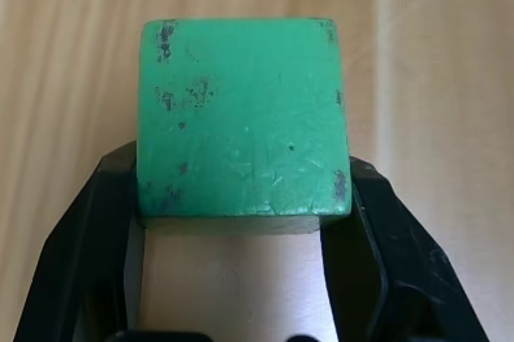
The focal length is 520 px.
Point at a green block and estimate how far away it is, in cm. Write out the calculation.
Pixel: (238, 98)
Edges: (138, 126), (346, 126)
Size in pixels = 346 - 138 = 208 px
Real size: about 3.8 cm
Depth = focal length * real size / size in pixels = 520 * 3.8 / 208 = 9.5 cm
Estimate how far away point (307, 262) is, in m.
0.183
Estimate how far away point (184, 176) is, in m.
0.093
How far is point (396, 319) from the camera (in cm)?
7.8
